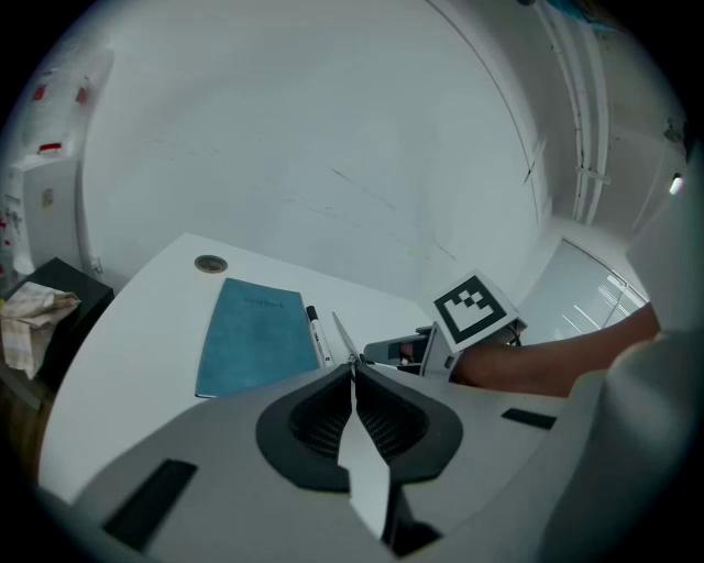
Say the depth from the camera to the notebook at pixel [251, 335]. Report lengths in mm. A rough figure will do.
203 millimeters
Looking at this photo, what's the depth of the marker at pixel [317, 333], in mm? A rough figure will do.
274 millimeters
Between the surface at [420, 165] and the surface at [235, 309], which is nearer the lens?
The surface at [235, 309]
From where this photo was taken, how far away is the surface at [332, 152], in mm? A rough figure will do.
500 millimeters
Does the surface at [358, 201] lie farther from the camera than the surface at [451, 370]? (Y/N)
Y
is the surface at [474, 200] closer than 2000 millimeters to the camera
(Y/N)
Y
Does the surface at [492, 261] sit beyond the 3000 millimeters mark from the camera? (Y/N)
N
